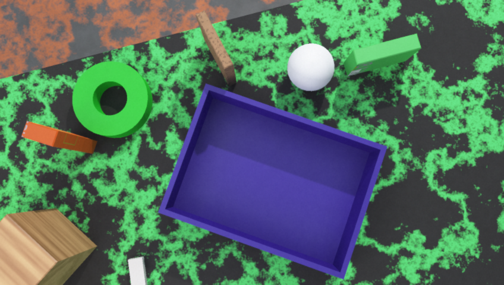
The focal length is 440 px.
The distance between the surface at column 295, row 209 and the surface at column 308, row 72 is 12.7cm.
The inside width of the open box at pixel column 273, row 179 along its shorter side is 10.9cm.
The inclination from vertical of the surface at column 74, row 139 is 0 degrees.
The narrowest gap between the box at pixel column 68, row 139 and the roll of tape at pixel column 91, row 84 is 0.7cm.
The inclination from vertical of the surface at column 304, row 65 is 66 degrees.
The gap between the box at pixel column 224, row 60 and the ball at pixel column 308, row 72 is 4.8cm.
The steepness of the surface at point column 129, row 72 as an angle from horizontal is 0 degrees.
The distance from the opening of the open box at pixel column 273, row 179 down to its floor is 3.7cm.
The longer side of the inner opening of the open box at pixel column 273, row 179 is 15.6cm.
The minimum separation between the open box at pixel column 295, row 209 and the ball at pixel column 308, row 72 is 2.8cm.
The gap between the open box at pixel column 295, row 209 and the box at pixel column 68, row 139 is 8.5cm.
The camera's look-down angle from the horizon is 85 degrees.
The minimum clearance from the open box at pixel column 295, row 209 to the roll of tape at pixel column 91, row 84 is 4.8cm.
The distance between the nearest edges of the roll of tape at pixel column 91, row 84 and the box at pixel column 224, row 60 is 6.8cm.
